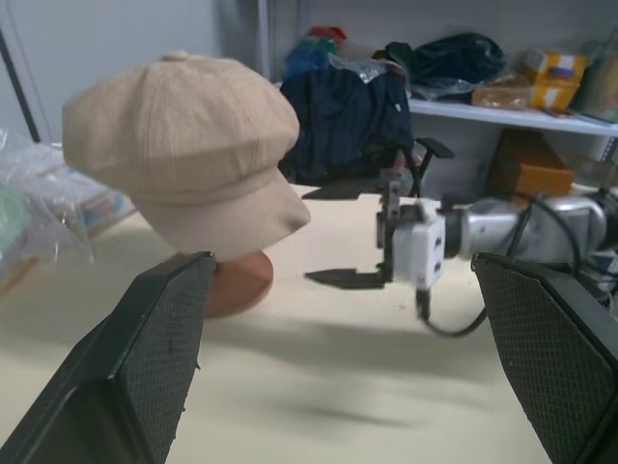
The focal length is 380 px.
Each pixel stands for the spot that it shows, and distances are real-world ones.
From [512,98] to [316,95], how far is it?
2.196 feet

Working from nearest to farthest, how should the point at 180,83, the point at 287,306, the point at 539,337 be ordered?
the point at 539,337 < the point at 180,83 < the point at 287,306

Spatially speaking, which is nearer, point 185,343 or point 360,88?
point 185,343

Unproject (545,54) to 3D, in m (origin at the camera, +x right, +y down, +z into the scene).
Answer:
(0.747, -0.567, 1.189)

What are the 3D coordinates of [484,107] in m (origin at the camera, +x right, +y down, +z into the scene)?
(0.597, -0.429, 1.287)

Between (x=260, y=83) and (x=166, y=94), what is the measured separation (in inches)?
3.00

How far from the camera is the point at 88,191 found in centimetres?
49.6

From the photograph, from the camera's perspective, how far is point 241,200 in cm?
32.9

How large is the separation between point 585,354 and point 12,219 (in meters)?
0.522

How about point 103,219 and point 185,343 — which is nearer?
point 185,343

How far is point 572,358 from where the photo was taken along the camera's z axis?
0.216 ft

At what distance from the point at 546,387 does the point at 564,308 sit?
17 millimetres

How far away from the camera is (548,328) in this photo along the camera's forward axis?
0.072 metres

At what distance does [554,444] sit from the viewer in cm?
7.0

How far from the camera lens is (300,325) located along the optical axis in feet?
1.326

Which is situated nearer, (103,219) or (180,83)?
(180,83)

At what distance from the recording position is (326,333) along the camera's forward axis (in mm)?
397

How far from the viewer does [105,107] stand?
0.933ft

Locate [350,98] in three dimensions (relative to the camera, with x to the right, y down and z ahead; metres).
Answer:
(0.125, -0.411, 1.154)

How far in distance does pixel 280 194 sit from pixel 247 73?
106 mm

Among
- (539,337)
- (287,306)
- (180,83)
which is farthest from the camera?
(287,306)

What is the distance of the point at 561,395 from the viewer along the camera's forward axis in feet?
0.225

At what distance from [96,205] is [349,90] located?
86.7 centimetres
